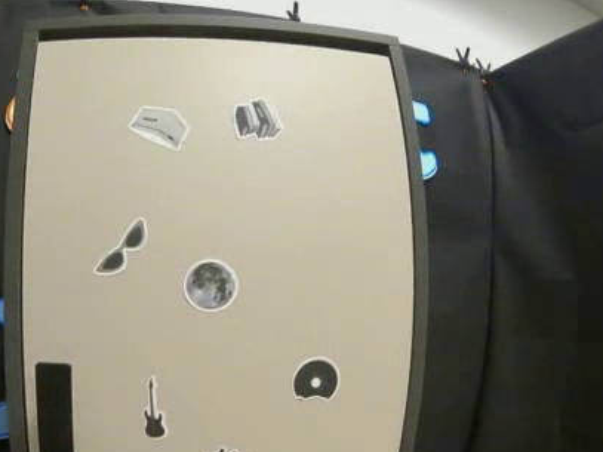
Point to the cabinet door, then give the depth in mm.
(218,350), 359 millimetres
